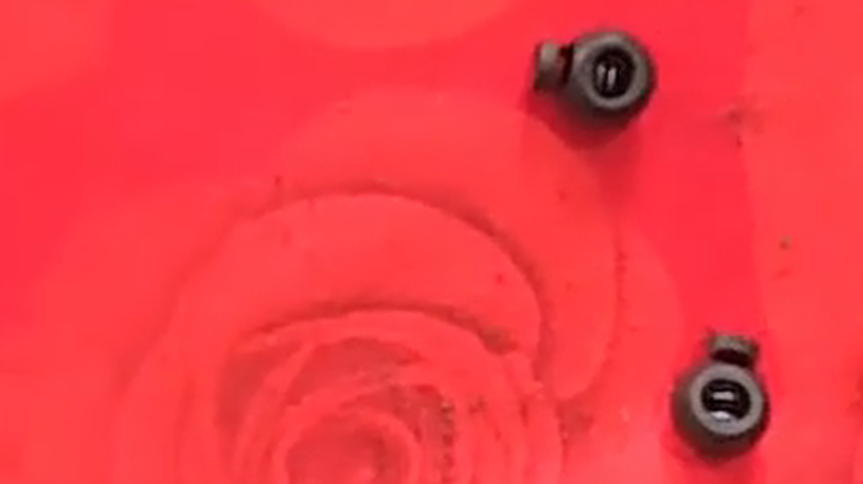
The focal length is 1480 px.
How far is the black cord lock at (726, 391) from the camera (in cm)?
24.1
